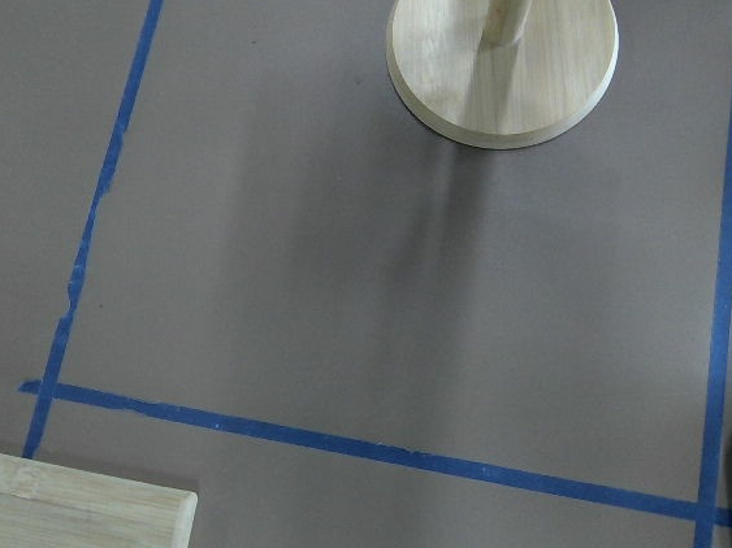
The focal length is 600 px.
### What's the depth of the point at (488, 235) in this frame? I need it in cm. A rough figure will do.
38 centimeters

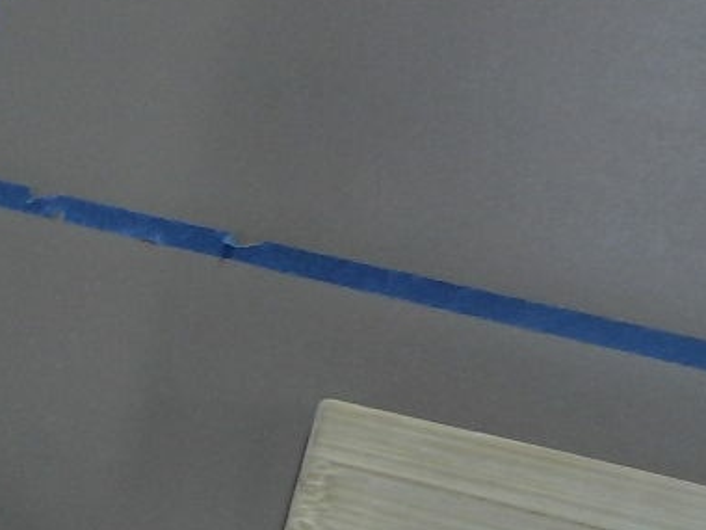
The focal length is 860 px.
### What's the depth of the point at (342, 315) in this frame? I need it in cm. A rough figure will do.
30 centimeters

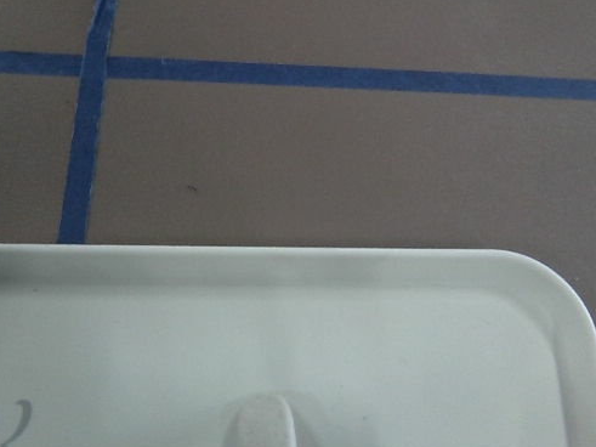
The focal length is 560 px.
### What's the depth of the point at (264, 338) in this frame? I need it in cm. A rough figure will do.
19 centimeters

